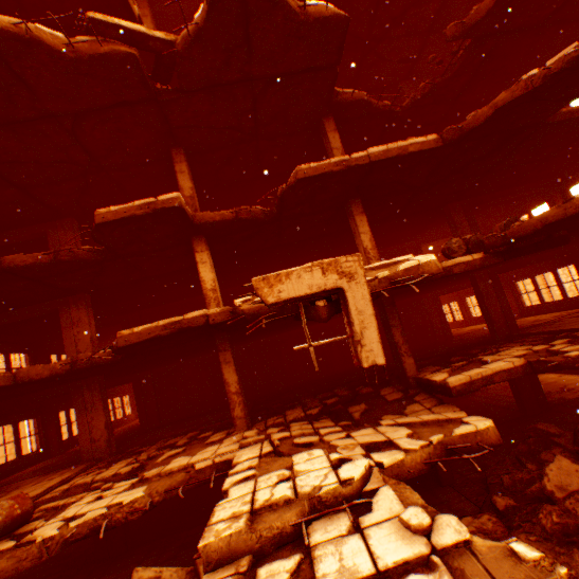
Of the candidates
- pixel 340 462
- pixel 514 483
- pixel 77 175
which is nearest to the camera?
pixel 340 462

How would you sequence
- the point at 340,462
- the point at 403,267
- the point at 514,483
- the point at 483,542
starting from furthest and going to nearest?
the point at 514,483, the point at 403,267, the point at 340,462, the point at 483,542

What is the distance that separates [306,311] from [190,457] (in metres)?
4.80

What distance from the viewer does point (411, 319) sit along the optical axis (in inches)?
704

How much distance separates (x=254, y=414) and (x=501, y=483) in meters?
7.20

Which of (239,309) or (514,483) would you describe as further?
(514,483)

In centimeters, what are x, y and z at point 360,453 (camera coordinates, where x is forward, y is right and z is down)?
(530, 112, 258)

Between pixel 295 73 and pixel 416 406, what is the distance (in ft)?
30.6

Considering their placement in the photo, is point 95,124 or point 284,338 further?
point 284,338

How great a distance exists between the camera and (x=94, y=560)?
36.2ft

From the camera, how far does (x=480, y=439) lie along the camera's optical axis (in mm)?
6044

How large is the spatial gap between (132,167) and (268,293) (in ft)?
28.8

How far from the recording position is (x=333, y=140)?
1109 centimetres

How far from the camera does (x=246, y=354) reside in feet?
56.5

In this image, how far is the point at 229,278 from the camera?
52.7 feet

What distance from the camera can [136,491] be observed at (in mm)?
6348

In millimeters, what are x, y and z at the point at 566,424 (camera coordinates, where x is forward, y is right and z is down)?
(10562, 8893, 4341)

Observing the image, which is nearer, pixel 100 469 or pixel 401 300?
pixel 100 469

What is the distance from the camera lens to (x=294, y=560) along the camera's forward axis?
3.35 meters

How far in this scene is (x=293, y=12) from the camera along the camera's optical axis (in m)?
7.46

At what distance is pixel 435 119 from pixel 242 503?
14.2 m

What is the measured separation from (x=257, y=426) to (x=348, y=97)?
1038 cm

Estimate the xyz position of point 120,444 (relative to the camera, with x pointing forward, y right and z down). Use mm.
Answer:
(13498, -6589, 6041)
